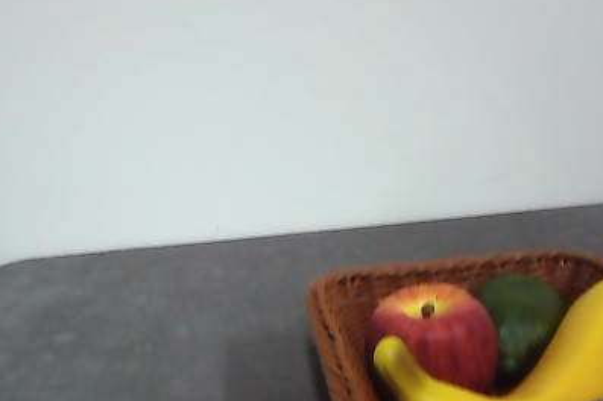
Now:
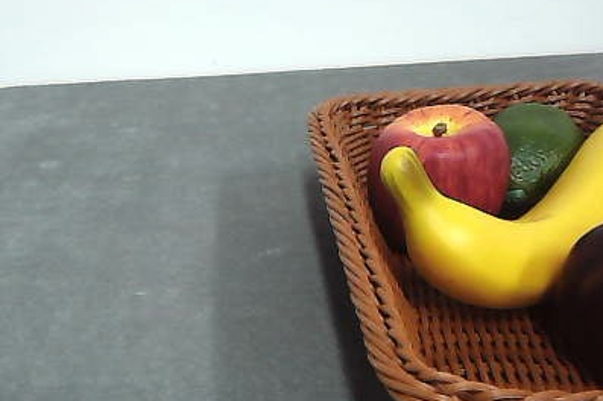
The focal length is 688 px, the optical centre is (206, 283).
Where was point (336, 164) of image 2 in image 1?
[333, 343]
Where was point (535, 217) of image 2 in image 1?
[525, 393]
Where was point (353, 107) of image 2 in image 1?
[347, 281]
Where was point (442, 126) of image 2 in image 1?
[430, 306]
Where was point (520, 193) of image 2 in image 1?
[511, 362]
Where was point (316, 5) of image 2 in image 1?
[309, 176]
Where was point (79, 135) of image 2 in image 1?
[93, 306]
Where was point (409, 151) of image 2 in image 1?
[397, 340]
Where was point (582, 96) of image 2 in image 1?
[561, 264]
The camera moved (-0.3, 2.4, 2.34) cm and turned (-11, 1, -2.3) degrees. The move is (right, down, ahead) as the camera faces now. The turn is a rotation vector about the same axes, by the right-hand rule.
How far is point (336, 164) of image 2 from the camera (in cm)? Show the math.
Match in image 1: (333, 343)
Lens distortion: small
With the camera's turn undone = (333, 343) rotated by (11, -1, 2.3) degrees = (321, 215)
Disparity in y = 215 - 164 = 51 px
Pixels from centre = 215 - 283 = -68 px
Depth = (focal length * move down - pixels from centre * move ahead) / disparity = (688 * 2.4 - (-68) * 2.34) / 51 = (1651.2 - (-159.12)) / 51 = 1810.32 / 51 = 35.5 cm
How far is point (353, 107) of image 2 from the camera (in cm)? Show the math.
Match in image 1: (347, 281)
Lens distortion: small
With the camera's turn undone = (347, 281) rotated by (11, -1, 2.3) degrees = (340, 153)
Disparity in y = 153 - 107 = 46 px
Pixels from centre = 153 - 283 = -130 px
Depth = (focal length * move down - pixels from centre * move ahead) / disparity = (688 * 2.4 - (-130) * 2.34) / 46 = (1651.2 - (-304.2)) / 46 = 1955.4 / 46 = 42.5 cm
